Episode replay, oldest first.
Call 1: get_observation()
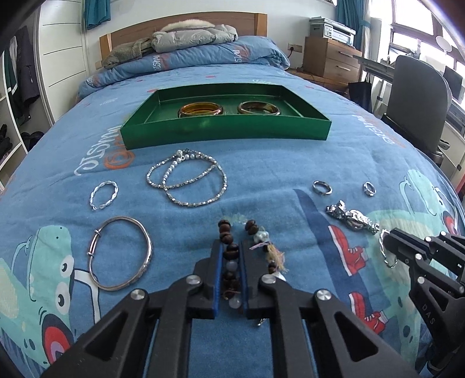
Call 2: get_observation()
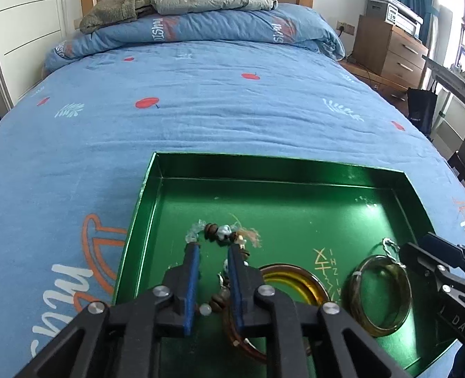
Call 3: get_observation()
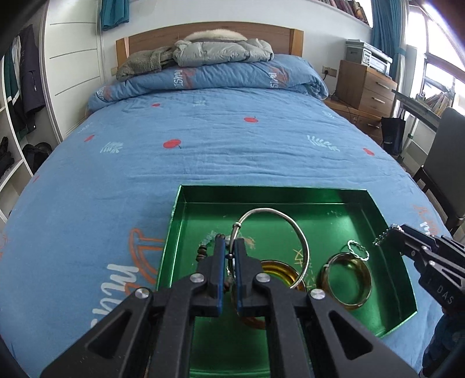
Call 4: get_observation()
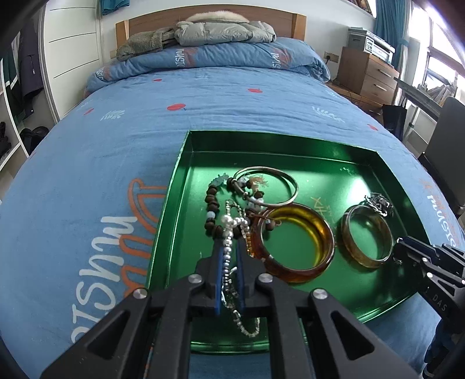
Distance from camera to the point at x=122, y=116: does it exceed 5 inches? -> yes
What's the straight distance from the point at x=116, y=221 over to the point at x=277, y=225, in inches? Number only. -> 6.4
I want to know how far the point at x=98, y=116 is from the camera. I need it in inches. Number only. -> 14.4
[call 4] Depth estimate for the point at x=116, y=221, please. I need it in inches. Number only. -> 6.2
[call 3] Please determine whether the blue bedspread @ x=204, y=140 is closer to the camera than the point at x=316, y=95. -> yes
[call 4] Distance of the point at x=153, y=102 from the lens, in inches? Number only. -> 15.5
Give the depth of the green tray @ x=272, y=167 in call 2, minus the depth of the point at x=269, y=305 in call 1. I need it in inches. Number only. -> 5.7
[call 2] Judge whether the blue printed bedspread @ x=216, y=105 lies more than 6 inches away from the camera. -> yes
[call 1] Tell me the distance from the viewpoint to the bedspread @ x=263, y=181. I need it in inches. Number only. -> 7.0
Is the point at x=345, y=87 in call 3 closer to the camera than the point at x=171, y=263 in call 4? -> no
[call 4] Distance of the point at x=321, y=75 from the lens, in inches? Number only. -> 34.4
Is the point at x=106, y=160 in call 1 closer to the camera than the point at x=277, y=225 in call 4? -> no
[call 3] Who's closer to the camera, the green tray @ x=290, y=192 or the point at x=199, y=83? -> green tray @ x=290, y=192
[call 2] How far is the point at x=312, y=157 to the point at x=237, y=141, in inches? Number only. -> 4.0
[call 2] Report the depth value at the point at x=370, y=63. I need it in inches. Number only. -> 45.2
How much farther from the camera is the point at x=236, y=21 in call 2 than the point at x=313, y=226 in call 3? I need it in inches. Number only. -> 20.7
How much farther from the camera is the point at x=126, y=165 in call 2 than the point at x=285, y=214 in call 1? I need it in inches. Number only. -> 2.9
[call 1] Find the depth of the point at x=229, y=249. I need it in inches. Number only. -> 4.4
